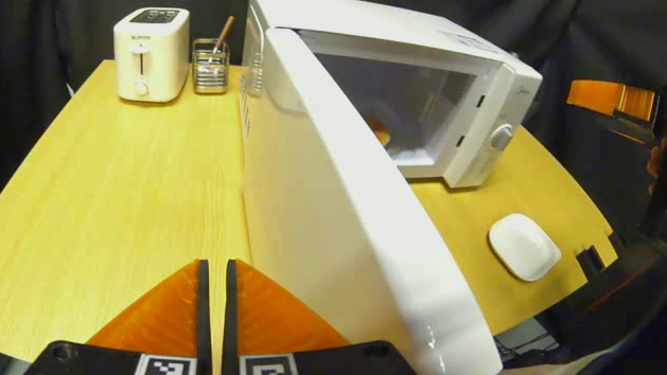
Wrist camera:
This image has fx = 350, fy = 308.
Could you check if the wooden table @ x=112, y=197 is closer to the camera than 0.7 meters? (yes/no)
Yes.
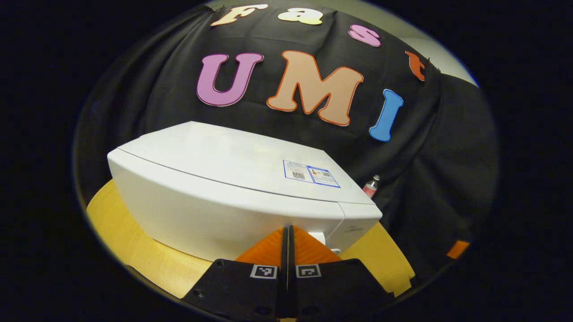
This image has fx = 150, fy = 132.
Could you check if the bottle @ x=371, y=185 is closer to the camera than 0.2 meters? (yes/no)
No.
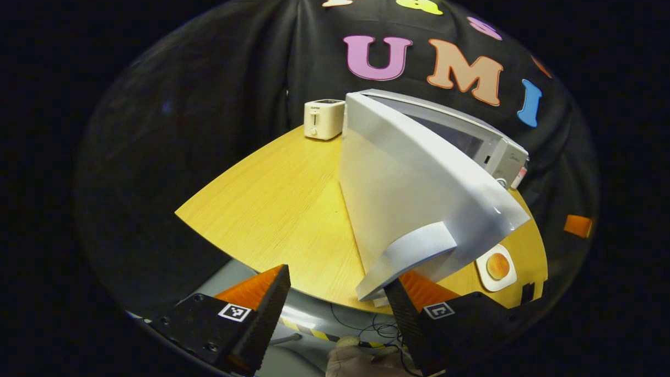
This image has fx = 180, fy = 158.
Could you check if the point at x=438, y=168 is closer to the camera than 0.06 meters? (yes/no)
No.
